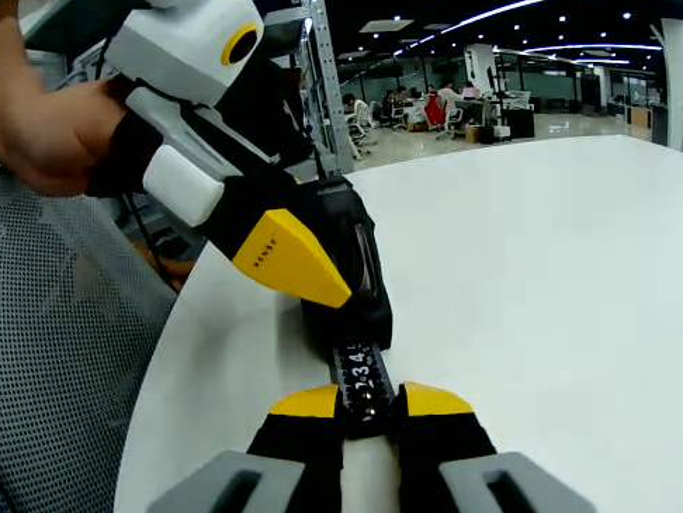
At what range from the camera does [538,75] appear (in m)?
4.235

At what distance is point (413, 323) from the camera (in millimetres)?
168

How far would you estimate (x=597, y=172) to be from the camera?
31.7 centimetres

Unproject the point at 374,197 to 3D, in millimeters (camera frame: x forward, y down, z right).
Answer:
(379, -77, 42)

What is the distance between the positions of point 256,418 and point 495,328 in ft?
0.449

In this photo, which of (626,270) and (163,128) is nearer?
(163,128)

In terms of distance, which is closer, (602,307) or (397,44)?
(602,307)

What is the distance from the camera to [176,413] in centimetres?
13.7

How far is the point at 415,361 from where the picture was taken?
0.143 metres

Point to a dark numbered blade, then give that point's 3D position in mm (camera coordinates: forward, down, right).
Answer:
(357, 368), at (129, 51, 7)

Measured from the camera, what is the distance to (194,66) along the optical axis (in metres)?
0.104

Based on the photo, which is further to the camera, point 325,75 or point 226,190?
point 325,75

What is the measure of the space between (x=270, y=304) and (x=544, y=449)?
0.648 ft

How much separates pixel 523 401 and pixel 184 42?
21.6cm

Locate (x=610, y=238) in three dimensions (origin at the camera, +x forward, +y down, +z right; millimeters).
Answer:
(179, -13, 232)

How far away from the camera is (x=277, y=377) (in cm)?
15.4

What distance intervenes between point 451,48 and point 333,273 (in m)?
6.717

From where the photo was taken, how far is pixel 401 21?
4.184 m
